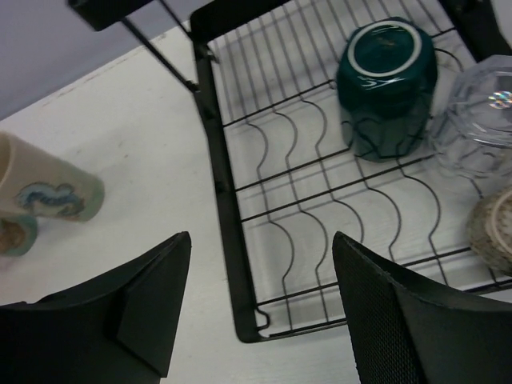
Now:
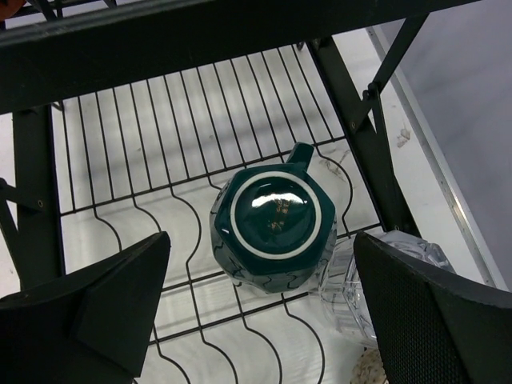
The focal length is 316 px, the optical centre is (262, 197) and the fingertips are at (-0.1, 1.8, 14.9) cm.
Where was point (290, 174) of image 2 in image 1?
[392, 21]
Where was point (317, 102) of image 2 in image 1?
[426, 10]
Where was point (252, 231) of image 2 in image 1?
[369, 63]
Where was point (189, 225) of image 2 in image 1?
[315, 119]
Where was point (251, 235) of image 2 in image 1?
[369, 65]
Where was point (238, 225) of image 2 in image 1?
[358, 62]
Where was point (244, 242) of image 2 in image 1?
[365, 72]
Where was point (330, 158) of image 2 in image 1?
[439, 50]
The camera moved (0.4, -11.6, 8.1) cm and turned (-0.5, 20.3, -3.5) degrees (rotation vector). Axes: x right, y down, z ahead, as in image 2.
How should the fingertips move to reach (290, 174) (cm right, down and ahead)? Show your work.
Same point in image 1: (392, 21)
Lens distortion: small
With the camera's turn undone = (392, 21) rotated by (0.5, -20.3, 3.5) degrees = (283, 36)
Disparity in y = 36 − 174 = -138 px
Pixels from centre = 36 − 197 = -161 px
Depth = (focal length × move down − pixels from centre × move ahead) ÷ disparity = (316 × (-11.6) − (-161) × 8.1) ÷ (-138) = (-3665.6 − (-1304.1)) ÷ (-138) = -2361.5 ÷ (-138) = 17.1 cm
Right of the camera = (x − centre x) × depth ÷ focal length = (290 − 262) × 17.1 ÷ 316 = 1.5 cm
Down from the camera = (y − centre y) × depth ÷ focal length = (174 − 197) × 17.1 ÷ 316 = -1.2 cm
Offset = (right, down, depth) − fingertips = (1.5, -1.2, 17.1) − (-0.1, 1.8, 14.9) = (1.6, -3.0, 2.2) cm
Between the fingers? no
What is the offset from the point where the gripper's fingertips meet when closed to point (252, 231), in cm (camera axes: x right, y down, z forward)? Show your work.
Same point in image 1: (369, 63)
Lens distortion: small
With the camera's turn undone = (369, 63) rotated by (0.5, -20.3, 3.5) degrees = (261, 71)
Disparity in y = 71 − 231 = -160 px
Pixels from centre = 71 − 197 = -126 px
Depth = (focal length × move down − pixels from centre × move ahead) ÷ disparity = (316 × (-11.6) − (-126) × 8.1) ÷ (-160) = (-3665.6 − (-1020.6)) ÷ (-160) = -2645 ÷ (-160) = 16.5 cm
Right of the camera = (x − centre x) × depth ÷ focal length = (252 − 262) × 16.5 ÷ 316 = -0.5 cm
Down from the camera = (y − centre y) × depth ÷ focal length = (231 − 197) × 16.5 ÷ 316 = 1.8 cm
Offset = (right, down, depth) − fingertips = (-0.5, 1.8, 16.5) − (-0.1, 1.8, 14.9) = (-0.4, 0.0, 1.6) cm
Between the fingers? maybe
